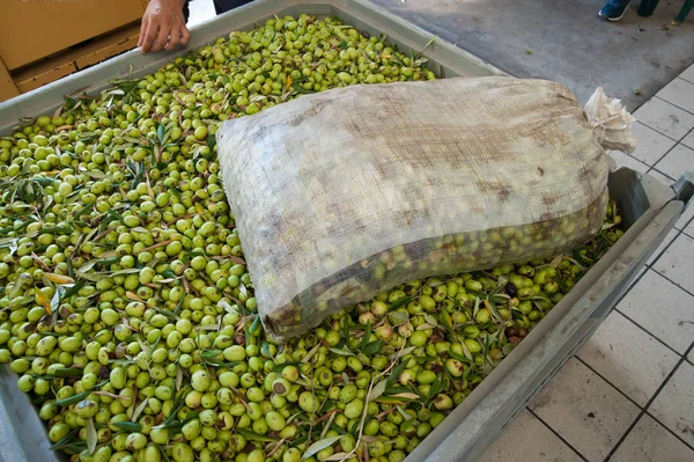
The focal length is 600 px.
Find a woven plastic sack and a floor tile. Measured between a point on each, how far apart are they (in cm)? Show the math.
Woven plastic sack: pixel (411, 185), depth ≈ 107.0 cm
Floor tile: pixel (628, 358), depth ≈ 160.1 cm
Offset across the image ≈ 76.3 cm
Depth offset = 160.1 - 107.0 = 53.1 cm
Straight-line distance = sqrt(offset across the image^2 + depth offset^2) = sqrt(76.3^2 + 53.1^2) = 93.0 cm
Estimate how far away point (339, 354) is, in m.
1.12
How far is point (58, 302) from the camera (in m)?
1.15
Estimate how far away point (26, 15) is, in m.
1.74
